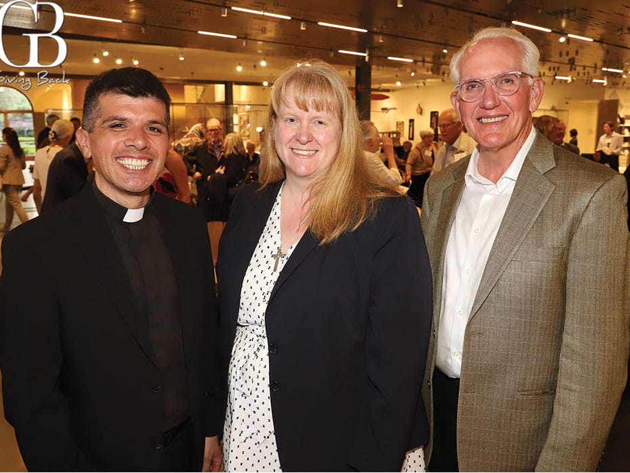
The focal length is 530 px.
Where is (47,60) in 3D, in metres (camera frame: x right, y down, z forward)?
(-1.60, -1.05, 3.17)

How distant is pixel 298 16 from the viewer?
7970 mm

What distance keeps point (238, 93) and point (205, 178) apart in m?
3.92

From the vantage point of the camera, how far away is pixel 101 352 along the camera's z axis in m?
1.53

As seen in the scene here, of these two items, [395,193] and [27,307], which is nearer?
[27,307]

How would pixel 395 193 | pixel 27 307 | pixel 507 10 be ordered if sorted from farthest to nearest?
pixel 507 10 > pixel 395 193 > pixel 27 307

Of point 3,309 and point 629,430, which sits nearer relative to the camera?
point 3,309

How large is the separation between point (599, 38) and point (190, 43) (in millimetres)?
8050

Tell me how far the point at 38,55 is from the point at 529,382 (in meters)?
3.01

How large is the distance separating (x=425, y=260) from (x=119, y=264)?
92cm

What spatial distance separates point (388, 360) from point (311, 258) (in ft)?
1.27

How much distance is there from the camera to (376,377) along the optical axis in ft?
5.34

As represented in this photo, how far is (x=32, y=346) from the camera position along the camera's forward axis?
143 cm

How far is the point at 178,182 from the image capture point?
18.2ft

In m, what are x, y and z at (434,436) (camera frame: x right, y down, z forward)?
(0.46, 0.76, 2.02)

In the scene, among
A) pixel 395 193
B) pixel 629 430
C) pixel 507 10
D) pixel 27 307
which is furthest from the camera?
pixel 507 10

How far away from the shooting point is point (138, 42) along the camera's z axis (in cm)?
767

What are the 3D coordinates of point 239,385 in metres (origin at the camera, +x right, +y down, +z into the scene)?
(-0.25, 0.49, 1.74)

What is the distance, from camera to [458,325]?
5.78ft

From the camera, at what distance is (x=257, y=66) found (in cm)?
1127

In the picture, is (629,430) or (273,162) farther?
(629,430)

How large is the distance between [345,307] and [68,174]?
348cm

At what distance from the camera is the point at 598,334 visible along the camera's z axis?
1.54 m
